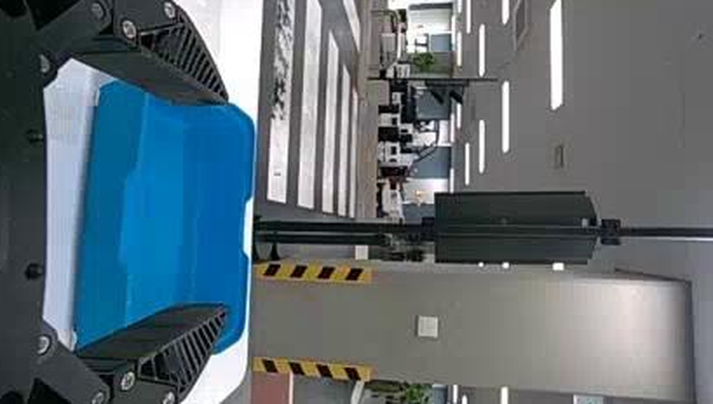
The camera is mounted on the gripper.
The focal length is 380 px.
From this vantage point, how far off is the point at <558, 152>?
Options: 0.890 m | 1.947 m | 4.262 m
4.262 m
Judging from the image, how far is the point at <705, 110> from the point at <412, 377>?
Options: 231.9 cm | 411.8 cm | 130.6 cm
231.9 cm
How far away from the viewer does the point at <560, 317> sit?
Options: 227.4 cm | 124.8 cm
227.4 cm
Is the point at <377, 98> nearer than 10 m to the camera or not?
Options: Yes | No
Yes
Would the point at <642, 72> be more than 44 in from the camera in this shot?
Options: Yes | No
Yes
